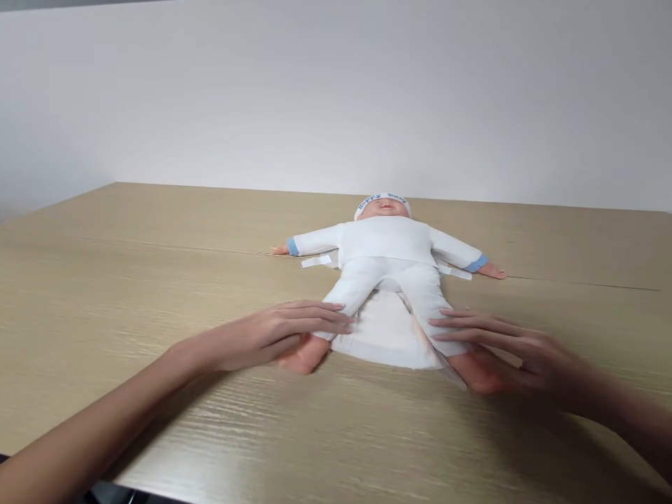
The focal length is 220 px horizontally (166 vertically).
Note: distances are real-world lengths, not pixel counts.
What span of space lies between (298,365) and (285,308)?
0.310 ft

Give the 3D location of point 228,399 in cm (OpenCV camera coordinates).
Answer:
(-13.2, 23.8, 26.8)

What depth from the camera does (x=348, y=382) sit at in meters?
0.29

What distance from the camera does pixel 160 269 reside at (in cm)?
46.0

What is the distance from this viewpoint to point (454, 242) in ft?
1.41

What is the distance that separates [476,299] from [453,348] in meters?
0.16

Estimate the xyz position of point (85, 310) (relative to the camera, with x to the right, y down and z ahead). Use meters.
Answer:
(-0.456, 0.142, 0.390)

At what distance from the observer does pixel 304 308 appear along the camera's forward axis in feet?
0.95

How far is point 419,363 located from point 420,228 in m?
0.29

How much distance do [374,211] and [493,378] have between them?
0.38m

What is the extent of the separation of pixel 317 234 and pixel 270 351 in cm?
28.8

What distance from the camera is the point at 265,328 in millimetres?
249

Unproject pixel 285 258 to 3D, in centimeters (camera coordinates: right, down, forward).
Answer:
(-10.6, 1.8, 46.6)

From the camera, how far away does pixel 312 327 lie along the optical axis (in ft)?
0.87

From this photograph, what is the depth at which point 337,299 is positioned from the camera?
32.9 cm

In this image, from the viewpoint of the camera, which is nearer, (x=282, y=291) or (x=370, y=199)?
(x=282, y=291)

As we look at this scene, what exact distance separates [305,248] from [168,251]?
0.33 meters

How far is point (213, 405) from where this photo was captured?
0.26 metres

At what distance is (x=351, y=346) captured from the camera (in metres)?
0.30
